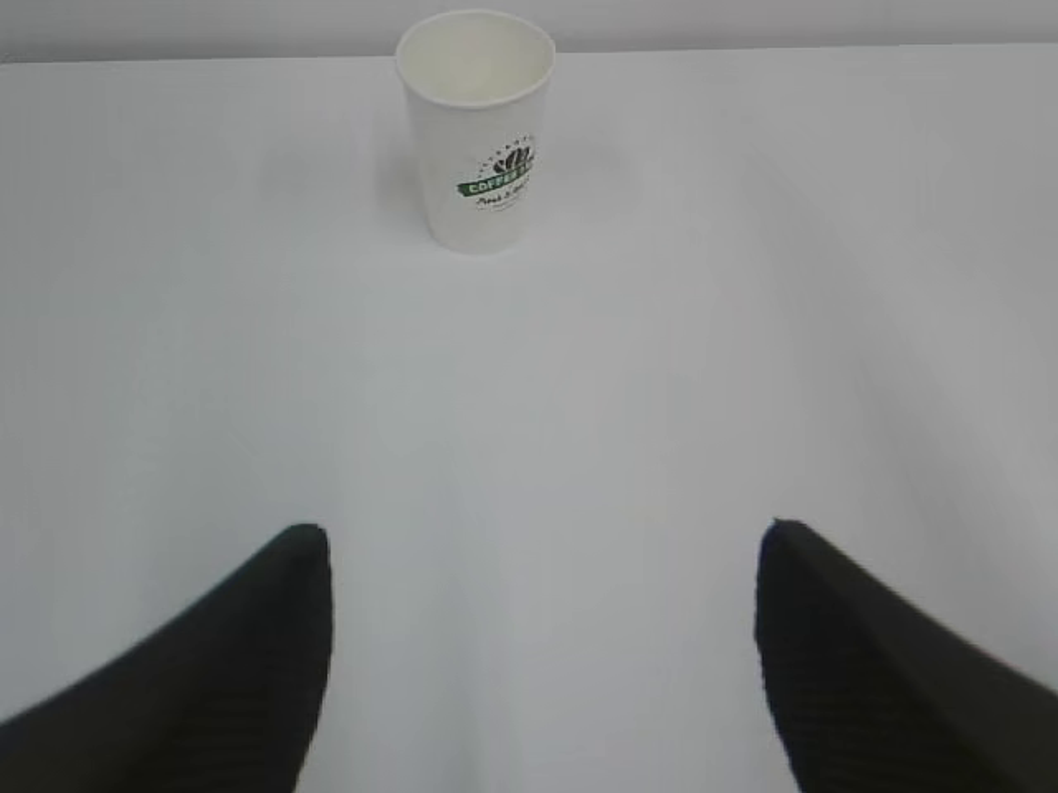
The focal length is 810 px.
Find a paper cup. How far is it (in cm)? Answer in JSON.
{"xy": [476, 134], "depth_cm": 42.0}
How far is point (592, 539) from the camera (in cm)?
38.8
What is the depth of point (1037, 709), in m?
0.072
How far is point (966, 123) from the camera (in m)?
0.611
